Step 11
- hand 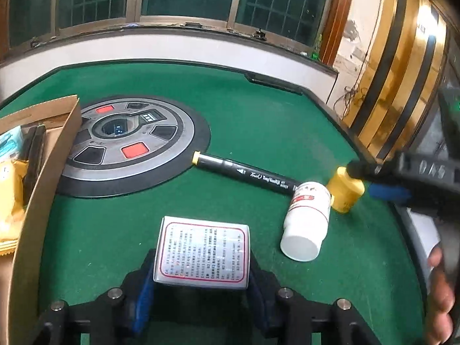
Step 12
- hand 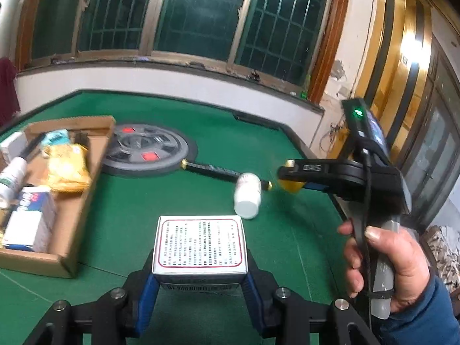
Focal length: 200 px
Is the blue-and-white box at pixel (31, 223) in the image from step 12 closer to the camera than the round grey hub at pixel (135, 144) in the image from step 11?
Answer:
Yes.
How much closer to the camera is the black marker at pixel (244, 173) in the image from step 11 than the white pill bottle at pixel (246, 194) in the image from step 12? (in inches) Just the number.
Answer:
2.7
